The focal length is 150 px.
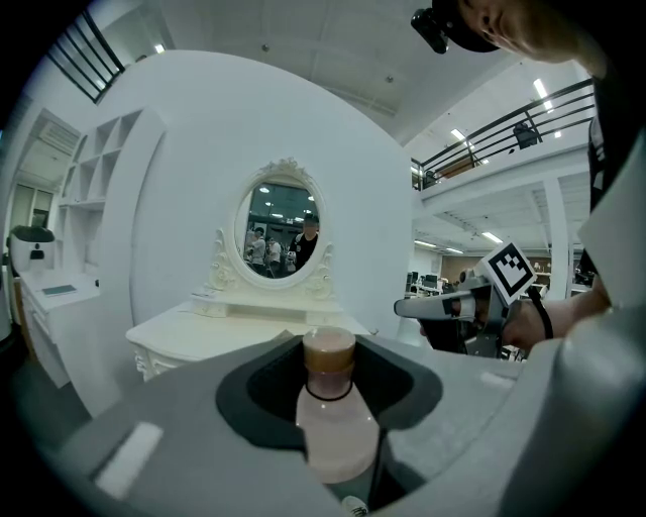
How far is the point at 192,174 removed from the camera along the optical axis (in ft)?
2.10

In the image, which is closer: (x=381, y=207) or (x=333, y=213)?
(x=333, y=213)

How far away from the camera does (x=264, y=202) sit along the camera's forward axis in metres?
0.77

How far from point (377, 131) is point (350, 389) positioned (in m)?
1.42

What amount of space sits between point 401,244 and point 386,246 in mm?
142

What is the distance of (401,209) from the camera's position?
0.99 meters

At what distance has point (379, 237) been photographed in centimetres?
92.9

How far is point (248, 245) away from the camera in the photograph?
0.76 meters

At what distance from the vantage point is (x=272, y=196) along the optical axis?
0.78 metres

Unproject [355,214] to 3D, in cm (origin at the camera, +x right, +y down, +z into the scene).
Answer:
(18.6, -26.5, 87.3)

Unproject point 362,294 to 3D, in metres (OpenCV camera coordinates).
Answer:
(0.235, 0.215, 0.902)

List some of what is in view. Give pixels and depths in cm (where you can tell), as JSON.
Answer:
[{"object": "small pinkish bottle", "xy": [335, 425]}, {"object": "tabletop", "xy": [203, 334], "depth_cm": 43.1}]

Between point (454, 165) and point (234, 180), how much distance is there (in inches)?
156.29

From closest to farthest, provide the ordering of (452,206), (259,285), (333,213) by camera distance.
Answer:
(259,285) < (333,213) < (452,206)

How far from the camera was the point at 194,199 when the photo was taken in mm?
650

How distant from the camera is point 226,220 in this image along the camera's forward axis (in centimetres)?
68.1

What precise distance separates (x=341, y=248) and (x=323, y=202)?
0.903 ft
